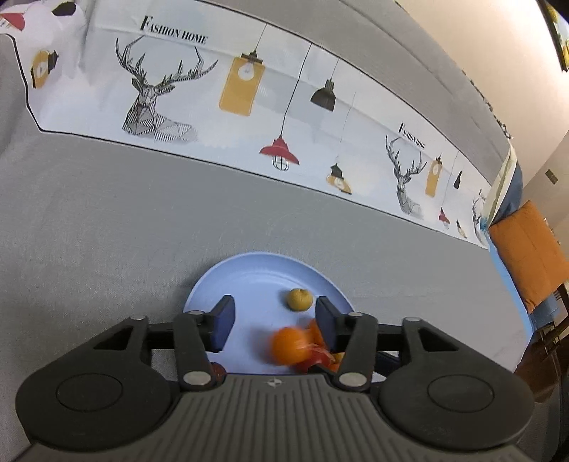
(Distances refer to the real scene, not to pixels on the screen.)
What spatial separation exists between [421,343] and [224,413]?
0.07 metres

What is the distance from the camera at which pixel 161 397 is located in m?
0.05

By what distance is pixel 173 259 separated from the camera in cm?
25.1

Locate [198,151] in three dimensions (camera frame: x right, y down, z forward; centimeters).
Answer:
(-11.9, -13.2, 37.6)

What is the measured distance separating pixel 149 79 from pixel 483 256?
3.902ft

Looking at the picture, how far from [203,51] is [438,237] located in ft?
2.38

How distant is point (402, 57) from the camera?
47.5cm

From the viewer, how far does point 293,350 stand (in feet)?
0.70

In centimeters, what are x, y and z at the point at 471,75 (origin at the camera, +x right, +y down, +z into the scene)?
(64.5, -53.8, 56.7)

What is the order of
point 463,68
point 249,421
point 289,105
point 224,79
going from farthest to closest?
point 463,68
point 289,105
point 224,79
point 249,421

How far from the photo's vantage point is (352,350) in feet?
0.25

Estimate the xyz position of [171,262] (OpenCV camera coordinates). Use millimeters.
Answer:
(-104, 23, 248)

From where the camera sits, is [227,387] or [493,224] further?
[493,224]

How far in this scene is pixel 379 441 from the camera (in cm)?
3.9

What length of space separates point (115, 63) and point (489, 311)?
1.04 m

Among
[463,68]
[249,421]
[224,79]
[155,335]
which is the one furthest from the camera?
[463,68]

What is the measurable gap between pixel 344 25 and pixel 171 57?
1.151 feet

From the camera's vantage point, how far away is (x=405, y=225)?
0.57 meters

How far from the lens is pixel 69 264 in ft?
0.61

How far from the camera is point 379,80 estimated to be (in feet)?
1.63

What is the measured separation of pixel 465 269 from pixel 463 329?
0.27 m

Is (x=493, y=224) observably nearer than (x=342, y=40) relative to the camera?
No

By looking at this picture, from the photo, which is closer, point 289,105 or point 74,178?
point 74,178
